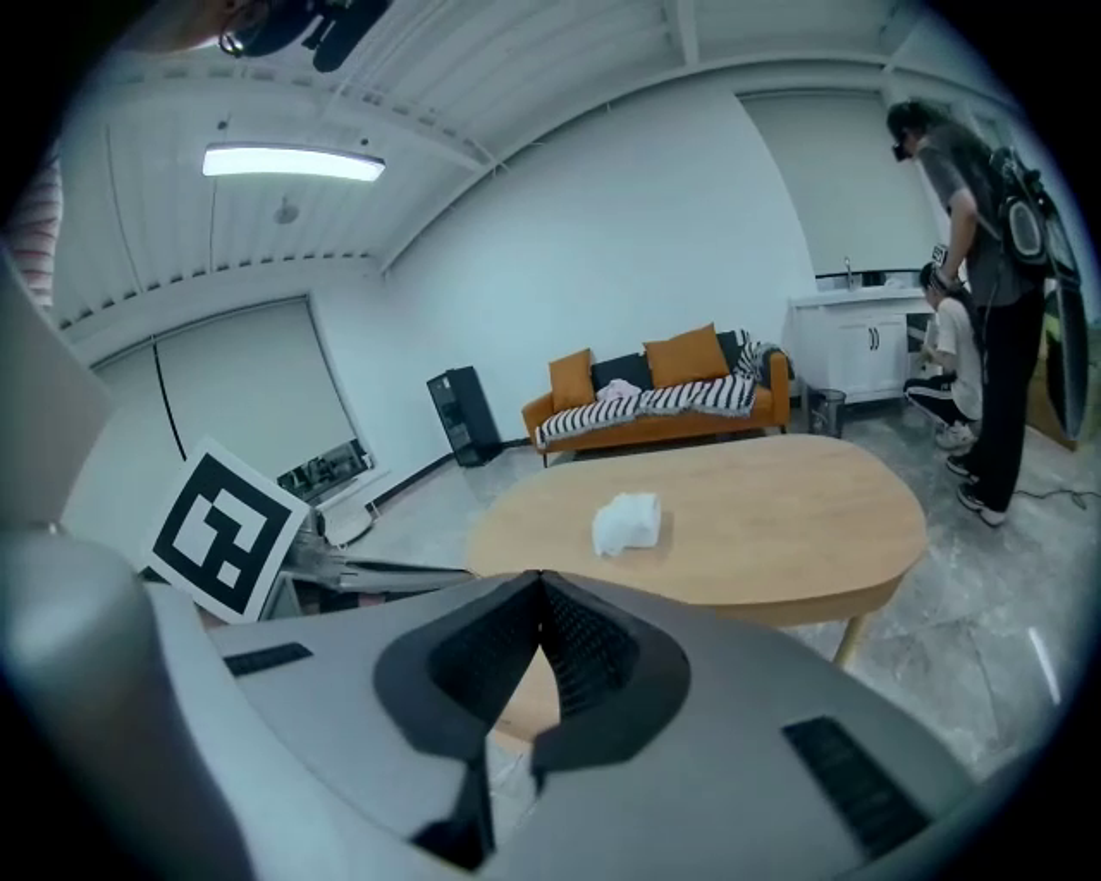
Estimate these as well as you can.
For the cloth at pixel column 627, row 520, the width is 11.4 centimetres.
